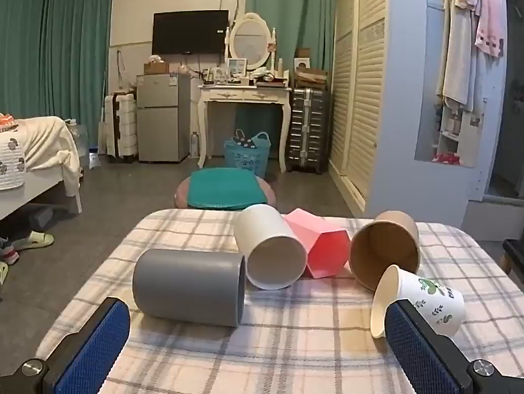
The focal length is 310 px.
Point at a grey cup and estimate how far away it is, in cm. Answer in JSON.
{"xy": [189, 288], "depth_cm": 26.4}
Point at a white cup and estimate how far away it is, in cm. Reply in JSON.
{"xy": [268, 246], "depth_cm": 33.5}
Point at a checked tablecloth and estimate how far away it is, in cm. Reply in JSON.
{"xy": [268, 373], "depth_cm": 23.9}
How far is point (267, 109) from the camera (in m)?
2.617
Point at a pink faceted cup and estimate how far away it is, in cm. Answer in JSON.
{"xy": [319, 243], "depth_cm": 35.4}
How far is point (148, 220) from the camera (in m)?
0.503
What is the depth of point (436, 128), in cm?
133.8
